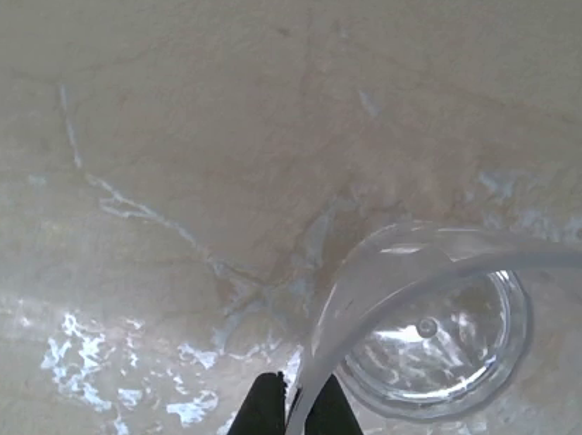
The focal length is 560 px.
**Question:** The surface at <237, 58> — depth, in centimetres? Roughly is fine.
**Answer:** 15 cm

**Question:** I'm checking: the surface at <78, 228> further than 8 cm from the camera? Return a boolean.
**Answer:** True

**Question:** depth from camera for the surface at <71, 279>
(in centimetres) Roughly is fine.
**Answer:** 15 cm

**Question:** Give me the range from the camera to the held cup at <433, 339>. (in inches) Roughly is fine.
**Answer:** 6 in

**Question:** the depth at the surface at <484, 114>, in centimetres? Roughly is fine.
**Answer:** 15 cm

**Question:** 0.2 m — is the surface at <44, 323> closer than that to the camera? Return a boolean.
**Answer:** True

